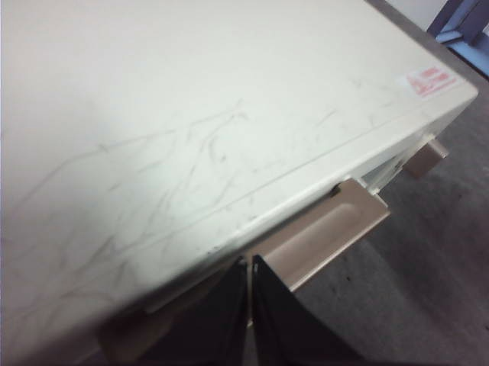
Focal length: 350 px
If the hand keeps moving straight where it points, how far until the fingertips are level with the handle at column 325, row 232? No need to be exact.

The approach-axis offset between the TCP and the handle at column 325, row 232 is 1 in.

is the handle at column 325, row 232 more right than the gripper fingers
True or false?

True

